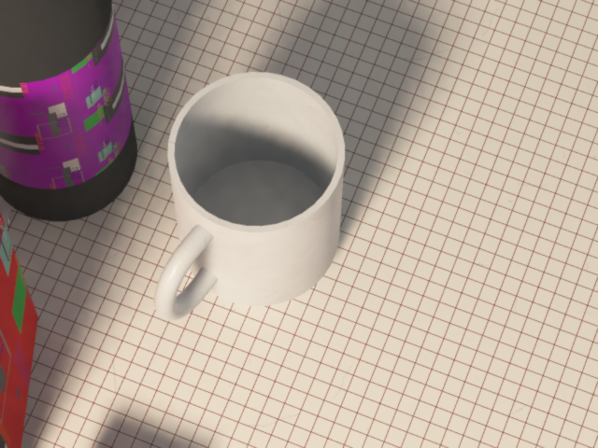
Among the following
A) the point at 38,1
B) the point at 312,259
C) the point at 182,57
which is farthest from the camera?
the point at 182,57

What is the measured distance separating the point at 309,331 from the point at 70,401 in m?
0.119

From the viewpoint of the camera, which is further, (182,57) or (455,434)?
(182,57)

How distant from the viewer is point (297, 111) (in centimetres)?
87.5

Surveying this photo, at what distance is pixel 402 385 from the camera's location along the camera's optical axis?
0.896 meters

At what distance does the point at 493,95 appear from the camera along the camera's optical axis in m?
0.957

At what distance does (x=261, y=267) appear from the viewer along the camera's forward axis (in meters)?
0.864

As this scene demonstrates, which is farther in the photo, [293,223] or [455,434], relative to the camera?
[455,434]

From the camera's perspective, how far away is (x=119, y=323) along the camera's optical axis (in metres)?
0.907

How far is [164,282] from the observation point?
0.837 m

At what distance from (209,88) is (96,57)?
69mm

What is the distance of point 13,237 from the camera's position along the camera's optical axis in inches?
36.40

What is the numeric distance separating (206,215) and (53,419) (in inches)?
5.39

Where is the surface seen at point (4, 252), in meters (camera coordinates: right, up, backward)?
(-0.126, -0.012, -0.801)

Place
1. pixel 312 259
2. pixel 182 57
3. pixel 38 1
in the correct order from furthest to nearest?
pixel 182 57, pixel 312 259, pixel 38 1

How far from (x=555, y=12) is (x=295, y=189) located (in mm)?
170

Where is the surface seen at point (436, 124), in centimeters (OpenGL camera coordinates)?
(7.0, 5.1, -95.0)

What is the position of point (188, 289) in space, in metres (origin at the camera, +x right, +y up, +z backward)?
(-0.052, -0.031, -0.885)

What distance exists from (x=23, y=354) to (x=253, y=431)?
4.50 inches

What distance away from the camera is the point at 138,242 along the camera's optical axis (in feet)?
3.031

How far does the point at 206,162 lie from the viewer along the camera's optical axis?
3.002 ft

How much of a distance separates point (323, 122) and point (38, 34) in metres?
0.160

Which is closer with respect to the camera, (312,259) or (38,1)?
(38,1)
